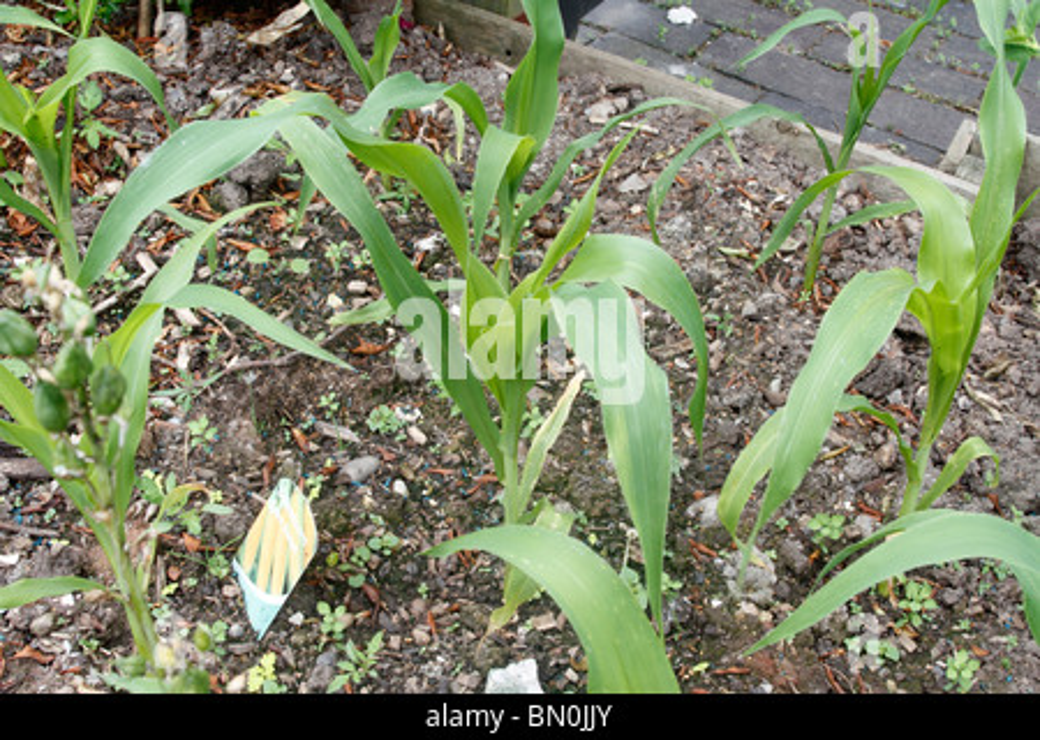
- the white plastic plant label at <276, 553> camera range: 1.250 metres
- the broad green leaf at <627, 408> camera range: 1.080 metres
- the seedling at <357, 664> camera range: 1.279 metres
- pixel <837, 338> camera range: 1.123 metres
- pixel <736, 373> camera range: 1.529 metres
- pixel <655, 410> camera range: 1.086 metres
